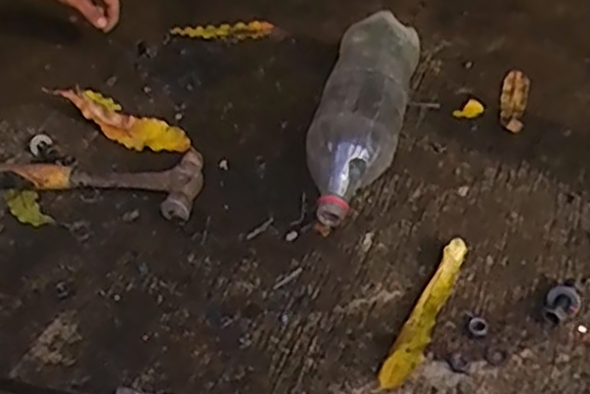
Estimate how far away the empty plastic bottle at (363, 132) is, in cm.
79.3
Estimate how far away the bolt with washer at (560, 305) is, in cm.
64.2
